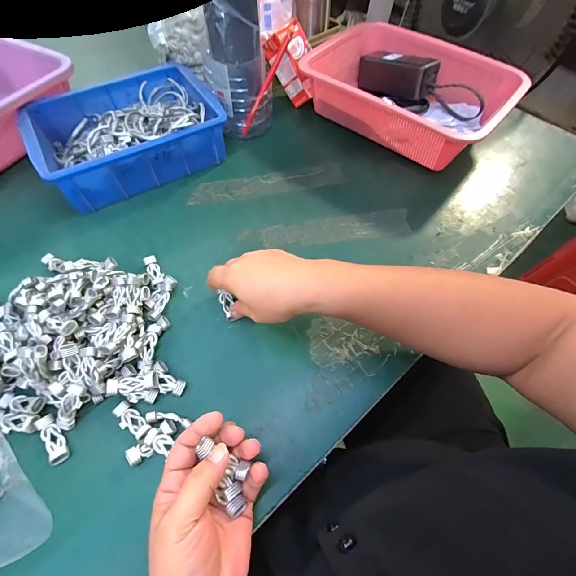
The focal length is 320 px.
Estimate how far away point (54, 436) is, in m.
0.28
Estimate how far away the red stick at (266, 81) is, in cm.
47.8
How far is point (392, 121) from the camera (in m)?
0.47
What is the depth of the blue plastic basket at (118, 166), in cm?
46.0
